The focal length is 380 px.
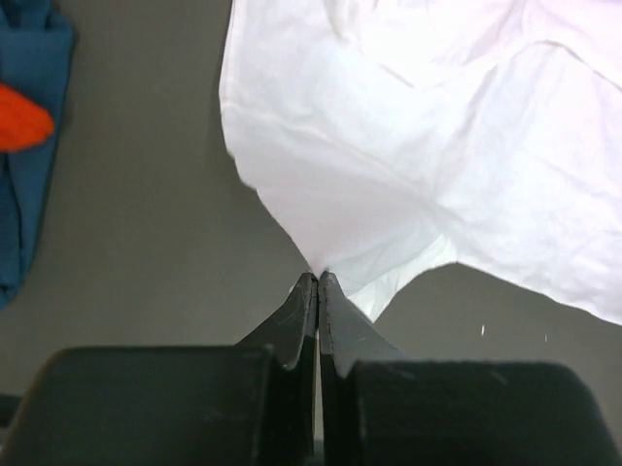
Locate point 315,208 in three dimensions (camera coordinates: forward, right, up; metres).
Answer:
(0.288, 0.000, 0.019)

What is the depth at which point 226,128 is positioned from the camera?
0.27 meters

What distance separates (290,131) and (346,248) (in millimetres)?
96

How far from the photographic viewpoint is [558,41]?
0.29 meters

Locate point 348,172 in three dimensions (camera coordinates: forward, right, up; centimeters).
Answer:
(28.8, 2.5, 4.6)

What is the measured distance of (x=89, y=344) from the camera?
10.90 inches

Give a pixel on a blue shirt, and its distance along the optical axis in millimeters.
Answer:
(28, 164), 240 millimeters

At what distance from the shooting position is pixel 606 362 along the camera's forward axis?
34.4 cm

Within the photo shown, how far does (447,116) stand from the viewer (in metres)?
0.29

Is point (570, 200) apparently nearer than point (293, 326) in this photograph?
No

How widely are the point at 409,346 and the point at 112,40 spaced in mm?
317

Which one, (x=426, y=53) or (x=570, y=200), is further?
(x=570, y=200)

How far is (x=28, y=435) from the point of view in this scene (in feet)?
0.10

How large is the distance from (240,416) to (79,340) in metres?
0.30

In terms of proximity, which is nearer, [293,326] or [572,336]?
[293,326]

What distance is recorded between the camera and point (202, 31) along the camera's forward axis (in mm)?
262

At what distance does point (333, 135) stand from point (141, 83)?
139mm

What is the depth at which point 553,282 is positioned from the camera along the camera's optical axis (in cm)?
32.5
